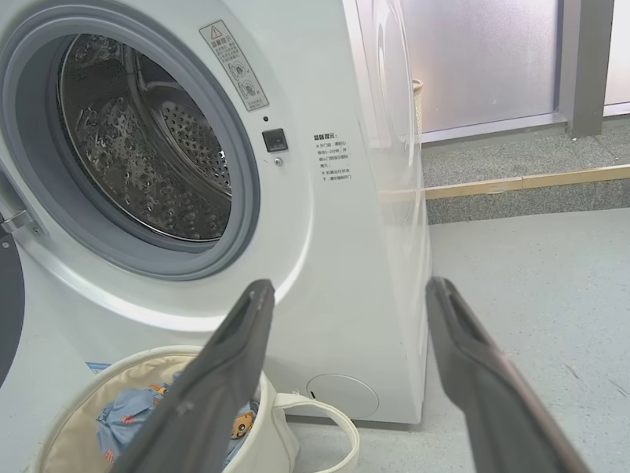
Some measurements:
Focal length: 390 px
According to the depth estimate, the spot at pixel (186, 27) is 0.346 meters from the camera.
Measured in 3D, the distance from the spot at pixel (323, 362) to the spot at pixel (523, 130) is 0.918 meters.
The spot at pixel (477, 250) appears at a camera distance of 0.856 meters.
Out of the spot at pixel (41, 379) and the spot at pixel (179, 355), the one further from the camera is the spot at pixel (41, 379).
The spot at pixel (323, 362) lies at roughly 0.507 meters from the camera.
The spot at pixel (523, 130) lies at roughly 1.046 meters from the camera.
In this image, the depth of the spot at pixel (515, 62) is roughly 1.017 meters.
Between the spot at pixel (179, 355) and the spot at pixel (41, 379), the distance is 0.558 meters.
